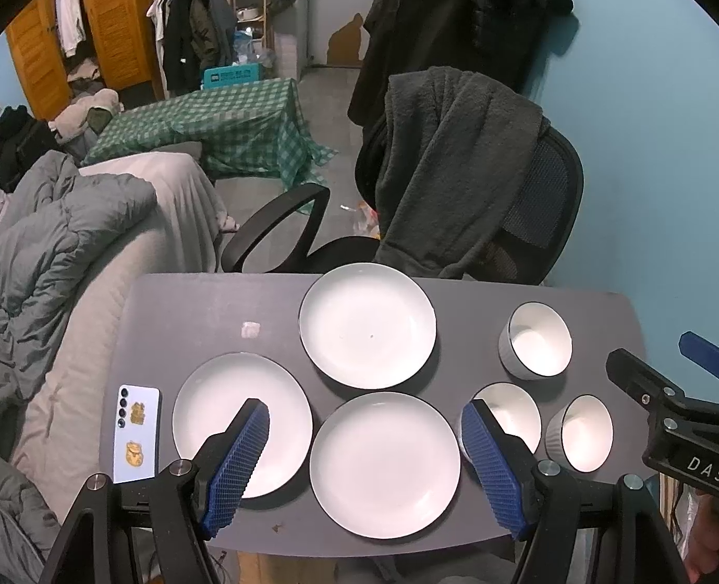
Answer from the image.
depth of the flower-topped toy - no flower-topped toy in this image
office chair position in the image - (x=545, y=198)
grey table position in the image - (x=183, y=306)
the spot at pixel (x=321, y=80) vs the phone at (x=136, y=434) depth delta - 176.0 cm
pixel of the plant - not found
